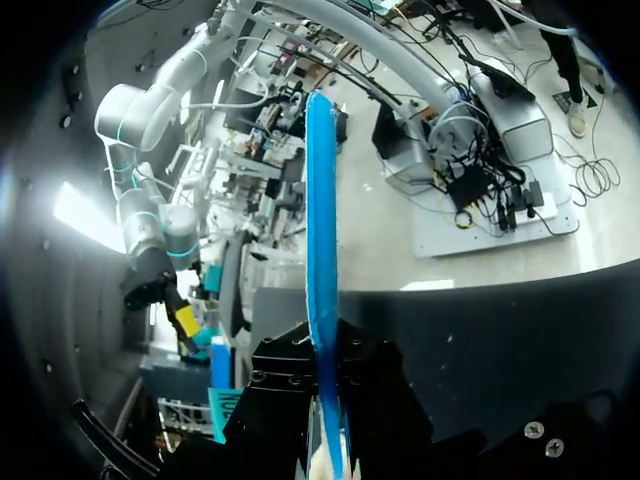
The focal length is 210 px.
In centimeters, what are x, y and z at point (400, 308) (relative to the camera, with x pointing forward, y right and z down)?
(21.2, 8.0, 6.7)

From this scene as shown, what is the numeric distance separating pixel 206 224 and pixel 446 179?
4.904 feet

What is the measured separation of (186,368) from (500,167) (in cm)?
238.1

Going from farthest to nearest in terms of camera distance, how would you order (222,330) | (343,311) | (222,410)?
1. (222,330)
2. (222,410)
3. (343,311)

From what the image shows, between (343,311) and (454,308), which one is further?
(343,311)

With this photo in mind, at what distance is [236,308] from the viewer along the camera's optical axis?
3.899ft

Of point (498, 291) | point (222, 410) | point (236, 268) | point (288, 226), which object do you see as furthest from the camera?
point (288, 226)

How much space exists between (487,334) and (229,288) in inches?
61.33

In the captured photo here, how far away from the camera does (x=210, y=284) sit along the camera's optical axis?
8.203ft

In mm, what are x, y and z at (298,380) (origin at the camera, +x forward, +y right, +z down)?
(68, -10, 51)

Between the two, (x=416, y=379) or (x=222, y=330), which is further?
(x=222, y=330)

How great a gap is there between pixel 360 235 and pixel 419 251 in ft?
1.843

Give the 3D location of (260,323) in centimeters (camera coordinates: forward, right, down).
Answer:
(60.7, -20.4, 24.2)

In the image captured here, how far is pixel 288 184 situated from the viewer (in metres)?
2.268

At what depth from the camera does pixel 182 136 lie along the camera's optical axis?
3.413 m

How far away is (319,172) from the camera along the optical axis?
7.4 cm

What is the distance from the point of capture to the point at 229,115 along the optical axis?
1.653 m

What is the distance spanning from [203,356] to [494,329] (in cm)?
206.4

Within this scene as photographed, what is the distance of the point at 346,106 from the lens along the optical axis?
2093 mm

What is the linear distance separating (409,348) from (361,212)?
1360 millimetres

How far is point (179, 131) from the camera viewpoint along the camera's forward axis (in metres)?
3.245

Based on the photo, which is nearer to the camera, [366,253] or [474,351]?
[474,351]

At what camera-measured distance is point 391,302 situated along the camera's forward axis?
8.84 inches
